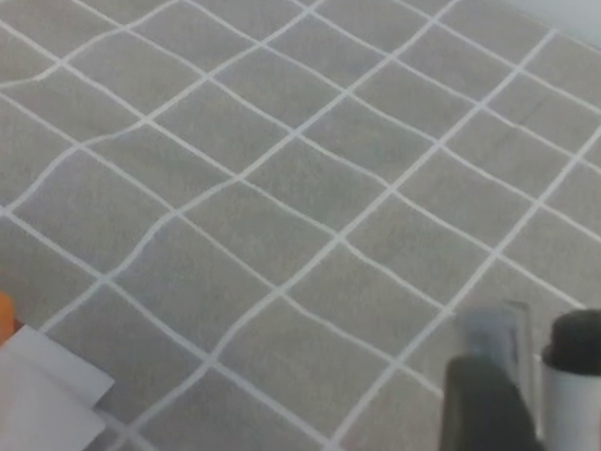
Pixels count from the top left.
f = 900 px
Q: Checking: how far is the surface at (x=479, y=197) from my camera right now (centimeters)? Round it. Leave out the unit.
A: 36
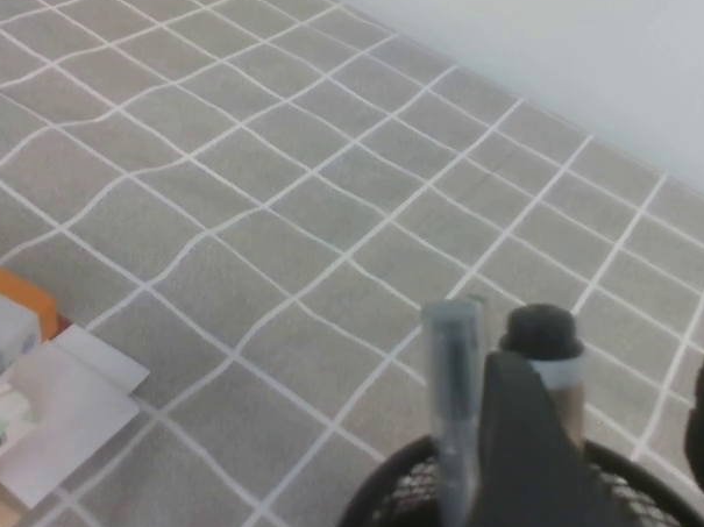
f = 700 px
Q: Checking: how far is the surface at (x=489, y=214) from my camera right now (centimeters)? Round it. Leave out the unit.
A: 35
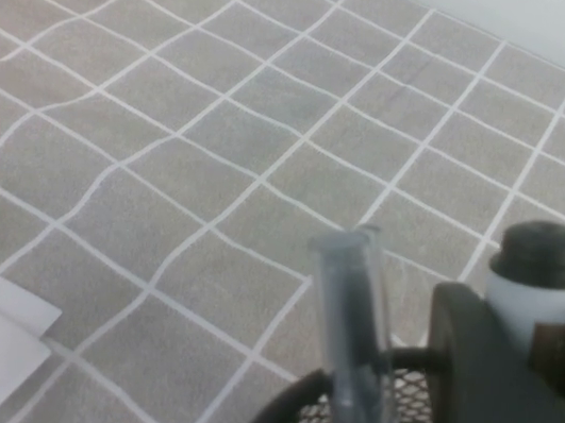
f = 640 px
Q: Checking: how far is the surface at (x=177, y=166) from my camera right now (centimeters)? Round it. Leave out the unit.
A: 28
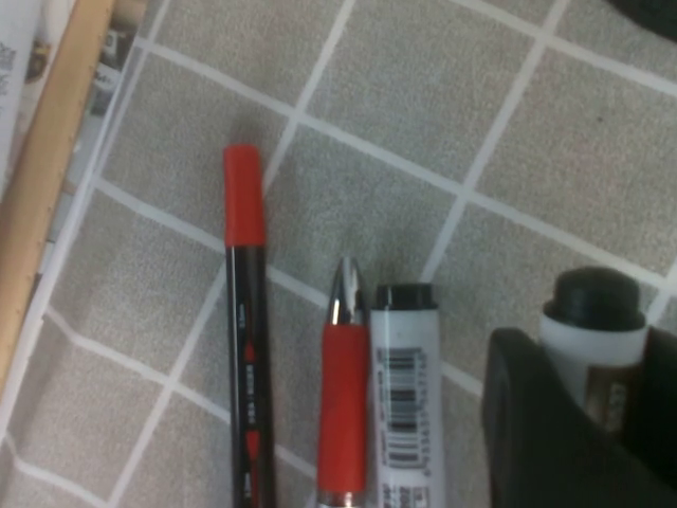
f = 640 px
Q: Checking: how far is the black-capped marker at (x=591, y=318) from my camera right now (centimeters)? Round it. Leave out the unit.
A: 10
